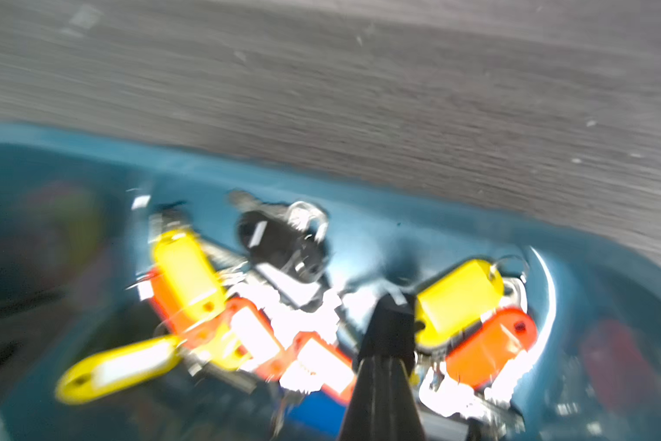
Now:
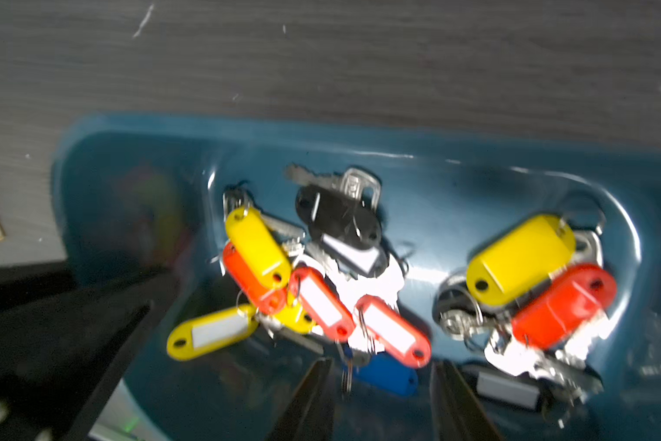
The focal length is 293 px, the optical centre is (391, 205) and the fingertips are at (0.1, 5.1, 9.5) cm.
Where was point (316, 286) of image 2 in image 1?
[251, 319]
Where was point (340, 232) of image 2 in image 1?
[282, 263]
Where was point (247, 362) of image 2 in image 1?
[164, 401]
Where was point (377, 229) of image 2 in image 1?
[319, 263]
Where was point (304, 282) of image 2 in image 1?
[237, 314]
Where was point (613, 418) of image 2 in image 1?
out of view
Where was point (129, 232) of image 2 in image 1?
[33, 249]
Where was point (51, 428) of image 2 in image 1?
out of view
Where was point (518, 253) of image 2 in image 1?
[453, 296]
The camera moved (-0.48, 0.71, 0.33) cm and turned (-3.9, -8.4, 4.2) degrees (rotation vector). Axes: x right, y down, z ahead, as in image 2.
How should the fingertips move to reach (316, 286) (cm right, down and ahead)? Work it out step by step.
Match in image 1: (251, 319)
Lens distortion: small, but non-square pixels can throw off triangulation
Depth by eye: about 15.9 cm
Right of the camera: about -4.1 cm
Down from the camera: about 4.1 cm
From the fingertips = (right, down, depth) - fingertips = (-4.1, 4.1, 15.9) - (0.1, 5.1, 9.5) = (-4.2, -1.0, 6.4) cm
Would the fingertips close on that exact spot? no
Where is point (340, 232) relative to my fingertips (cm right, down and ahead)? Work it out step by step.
Match in image 1: (282, 263)
Lens distortion: small, but non-square pixels can throw off triangulation
Depth by eye: about 14.5 cm
Right of the camera = (x - centre x) * depth / focal length = (340 - 391) * 14.5 / 293 = -2.5 cm
Down from the camera = (y - centre y) * depth / focal length = (232 - 205) * 14.5 / 293 = 1.3 cm
From the fingertips = (right, down, depth) - fingertips = (-2.5, 1.3, 14.5) - (0.1, 5.1, 9.5) = (-2.6, -3.8, 5.0) cm
Would the fingertips close on that exact spot? no
